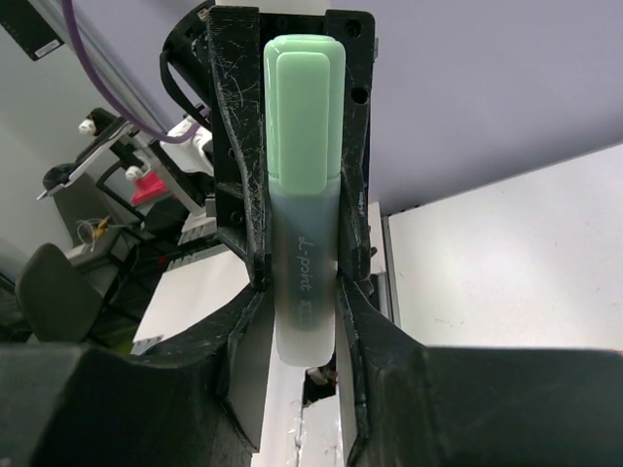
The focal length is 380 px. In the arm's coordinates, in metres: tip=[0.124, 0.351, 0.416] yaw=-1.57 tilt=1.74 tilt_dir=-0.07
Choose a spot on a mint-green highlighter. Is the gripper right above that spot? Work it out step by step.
Mint-green highlighter: pixel (304, 65)
Where the gripper would land: (305, 279)
Error right in the image ≈ 0.034 m
Error up in the image ≈ 0.007 m
Image right, in the arm's axes = (cos(yaw), sin(yaw)) = (cos(-1.57), sin(-1.57)) = (0.001, -1.000)
Image up, in the arm's axes = (-sin(yaw), cos(yaw)) = (1.000, 0.001)
Move = error right · image right + error up · image up = 0.034 · (0.001, -1.000) + 0.007 · (1.000, 0.001) = (0.007, -0.034) m
Target = tip + move = (0.124, 0.351) + (0.007, -0.034) = (0.131, 0.317) m
Distance to move = √(0.007² + (-0.034)²) = 0.035 m
Lined up (within 0.02 m)? 0.035 ≥ 0.02, so no
